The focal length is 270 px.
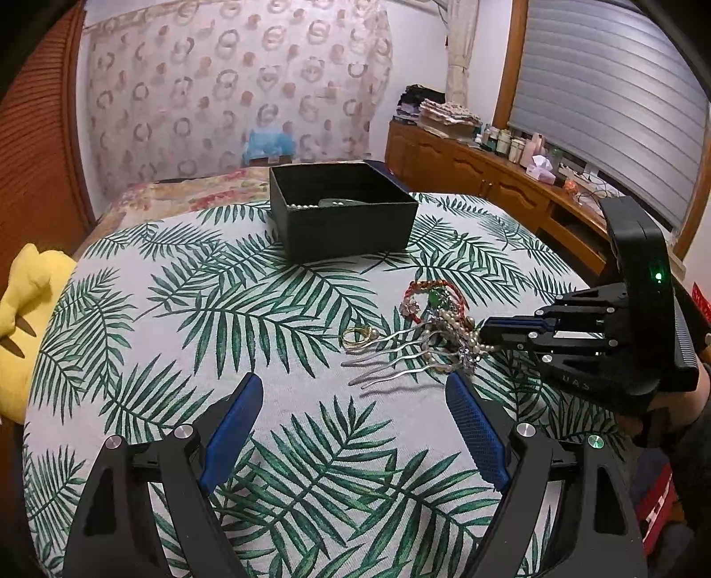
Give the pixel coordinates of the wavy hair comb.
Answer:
(391,360)

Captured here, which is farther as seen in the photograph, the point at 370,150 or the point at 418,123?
the point at 370,150

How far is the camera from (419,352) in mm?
196

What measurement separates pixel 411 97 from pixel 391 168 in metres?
0.65

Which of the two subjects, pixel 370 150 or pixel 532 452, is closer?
pixel 532 452

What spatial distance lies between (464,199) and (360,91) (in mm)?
1850

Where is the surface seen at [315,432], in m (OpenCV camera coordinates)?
(-0.023, 0.075, 0.145)

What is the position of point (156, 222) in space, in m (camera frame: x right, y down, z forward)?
(-0.265, -0.107, 0.283)

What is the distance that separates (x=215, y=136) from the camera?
1.50m

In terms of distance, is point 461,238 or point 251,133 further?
point 251,133

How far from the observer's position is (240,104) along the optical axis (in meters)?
1.42

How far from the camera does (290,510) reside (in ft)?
0.36

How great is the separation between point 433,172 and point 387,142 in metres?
0.67

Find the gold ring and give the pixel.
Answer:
(356, 330)

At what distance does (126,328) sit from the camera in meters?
0.17

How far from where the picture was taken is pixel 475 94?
1475mm

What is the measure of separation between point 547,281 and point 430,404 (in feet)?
0.85

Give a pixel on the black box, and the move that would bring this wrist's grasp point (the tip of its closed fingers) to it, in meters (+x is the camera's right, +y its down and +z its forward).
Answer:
[342,220], offset (-0.011, -0.107, 0.103)

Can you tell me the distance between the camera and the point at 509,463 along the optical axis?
6.0 centimetres

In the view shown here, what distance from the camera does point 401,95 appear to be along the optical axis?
1.75 meters
